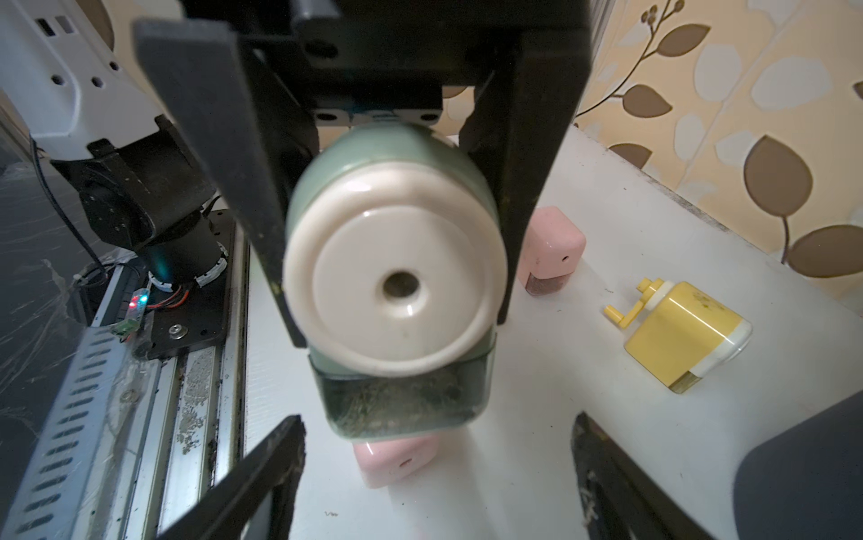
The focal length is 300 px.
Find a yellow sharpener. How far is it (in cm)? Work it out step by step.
Position in the image: (690, 334)
Opposite edges: (642, 364), (704, 293)
Span in the image = sqrt((704 - 642)^2 + (364 - 293)^2) = 94 px
Real span ≈ 8.8 cm
Depth = focal length * real span / span in the image = 300 * 8.8 / 94 = 28.1 cm
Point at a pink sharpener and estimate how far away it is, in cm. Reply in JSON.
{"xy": [553, 248], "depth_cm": 31.7}
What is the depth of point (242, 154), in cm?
7.3
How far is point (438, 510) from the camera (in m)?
0.222
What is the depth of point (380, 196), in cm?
6.3
